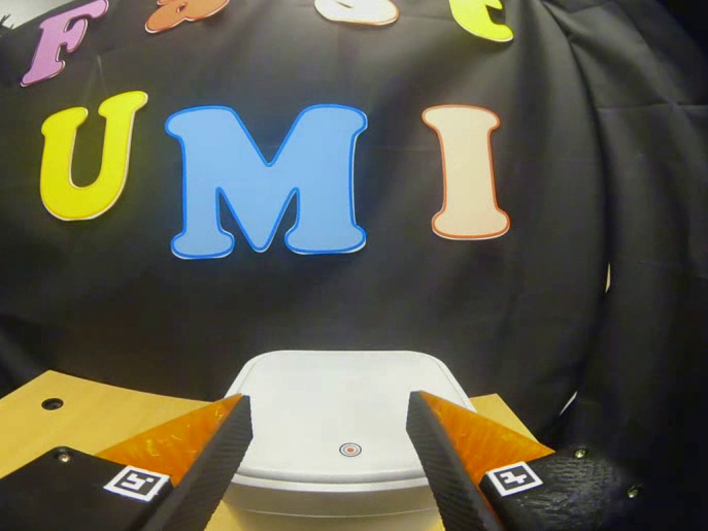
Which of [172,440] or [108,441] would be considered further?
[108,441]

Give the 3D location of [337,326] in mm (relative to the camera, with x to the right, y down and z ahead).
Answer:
(-29, 124, 580)

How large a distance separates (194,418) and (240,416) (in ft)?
0.074

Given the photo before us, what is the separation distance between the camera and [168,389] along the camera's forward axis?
0.561 metres

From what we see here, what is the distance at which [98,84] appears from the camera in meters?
0.427

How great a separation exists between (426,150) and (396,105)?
0.107 metres

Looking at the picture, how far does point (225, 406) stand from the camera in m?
0.129

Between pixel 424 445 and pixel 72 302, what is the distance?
727mm

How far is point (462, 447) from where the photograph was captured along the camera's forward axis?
9.6cm

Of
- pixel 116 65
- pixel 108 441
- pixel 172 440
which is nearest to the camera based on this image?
pixel 172 440

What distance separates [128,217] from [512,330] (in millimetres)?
796

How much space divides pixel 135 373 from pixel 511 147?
936 millimetres

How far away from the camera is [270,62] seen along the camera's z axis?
0.480 m

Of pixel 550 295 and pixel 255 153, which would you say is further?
pixel 550 295

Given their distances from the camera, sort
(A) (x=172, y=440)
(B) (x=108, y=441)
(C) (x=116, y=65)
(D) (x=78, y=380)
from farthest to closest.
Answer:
1. (D) (x=78, y=380)
2. (C) (x=116, y=65)
3. (B) (x=108, y=441)
4. (A) (x=172, y=440)

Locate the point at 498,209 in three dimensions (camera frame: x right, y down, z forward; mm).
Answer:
(275, -118, 571)

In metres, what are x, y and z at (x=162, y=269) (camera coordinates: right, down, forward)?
(-0.344, 0.010, 0.518)

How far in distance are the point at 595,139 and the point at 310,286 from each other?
0.734 m

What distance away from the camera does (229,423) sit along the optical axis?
11.5cm

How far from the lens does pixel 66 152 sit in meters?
0.437

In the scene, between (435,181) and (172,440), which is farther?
(435,181)

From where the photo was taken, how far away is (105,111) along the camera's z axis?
44.4cm

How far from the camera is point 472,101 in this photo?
531 mm
